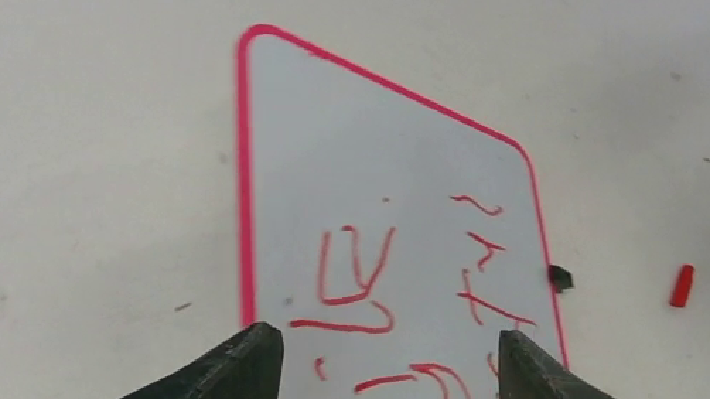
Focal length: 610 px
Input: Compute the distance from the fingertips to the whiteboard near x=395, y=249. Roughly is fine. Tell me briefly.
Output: Around 22 centimetres, I'd say.
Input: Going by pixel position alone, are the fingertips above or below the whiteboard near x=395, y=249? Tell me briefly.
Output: In the image, the fingertips are below the whiteboard near x=395, y=249.
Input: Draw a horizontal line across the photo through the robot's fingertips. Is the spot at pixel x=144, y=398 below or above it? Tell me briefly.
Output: In the photo, the spot at pixel x=144, y=398 is below the robot's fingertips.
